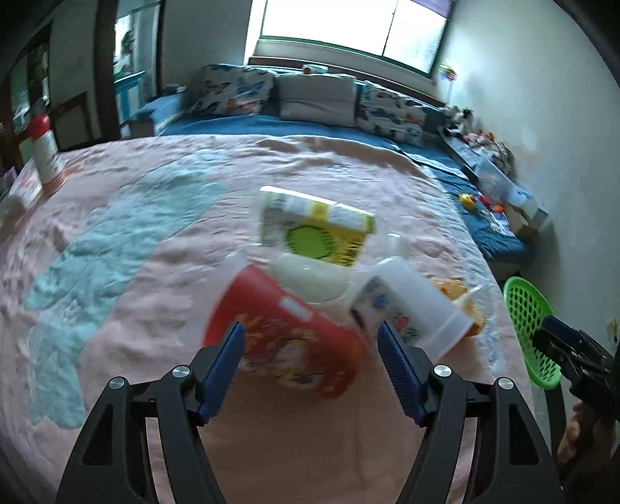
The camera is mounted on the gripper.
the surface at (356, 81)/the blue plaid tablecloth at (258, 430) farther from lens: Blue plaid tablecloth not visible
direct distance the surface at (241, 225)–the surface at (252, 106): 1592 mm
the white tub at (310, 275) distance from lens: 260 mm
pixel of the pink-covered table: (116, 310)
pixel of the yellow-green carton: (318, 229)
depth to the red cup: 144 mm
